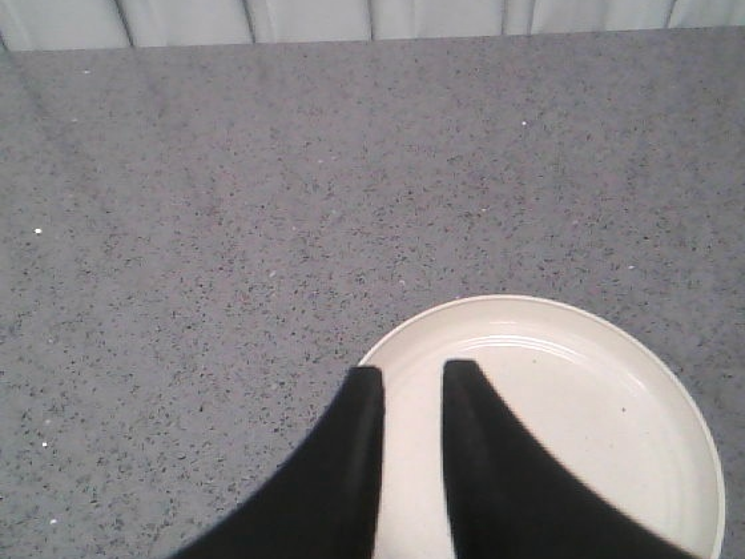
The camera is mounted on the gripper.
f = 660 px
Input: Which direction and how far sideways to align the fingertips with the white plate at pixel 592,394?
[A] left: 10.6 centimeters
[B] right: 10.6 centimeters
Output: B
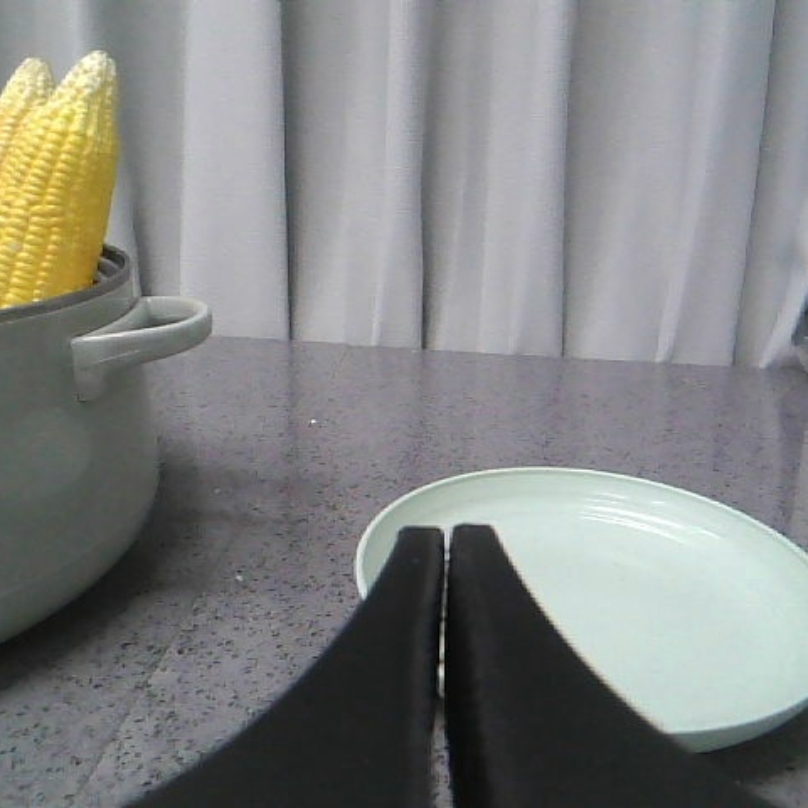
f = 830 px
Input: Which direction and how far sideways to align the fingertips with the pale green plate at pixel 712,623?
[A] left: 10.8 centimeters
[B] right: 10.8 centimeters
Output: B
